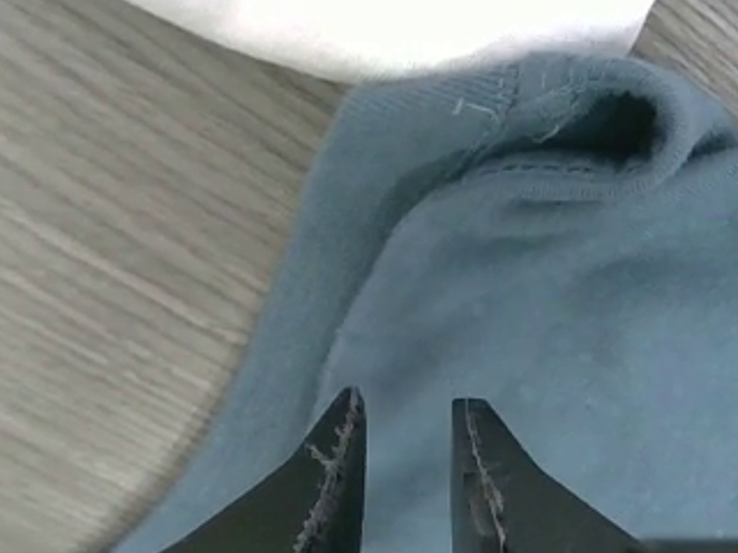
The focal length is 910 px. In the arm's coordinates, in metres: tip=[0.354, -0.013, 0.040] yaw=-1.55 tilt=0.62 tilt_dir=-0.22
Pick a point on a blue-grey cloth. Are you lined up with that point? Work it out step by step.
Blue-grey cloth: pixel (552, 240)
Where the gripper would land if it went straight down: (395, 371)
Offset right in the picture ≈ 0.028 m
Offset up in the picture ≈ 0.025 m
Picture right, in the arm's axes = (cos(yaw), sin(yaw)) = (cos(-1.55), sin(-1.55)) = (0.021, -1.000)
Picture up, in the arm's axes = (-sin(yaw), cos(yaw)) = (1.000, 0.021)
Move = offset right * picture right + offset up * picture up = 0.028 * (0.021, -1.000) + 0.025 * (1.000, 0.021) = (0.026, -0.027) m
Goal = tip + move = (0.354, -0.013) + (0.026, -0.027) = (0.380, -0.040) m
Length of the move = sqrt(0.026^2 + (-0.027)^2) = 0.037 m
Lined up (within 0.02 m)? 0.037 >= 0.02, so no
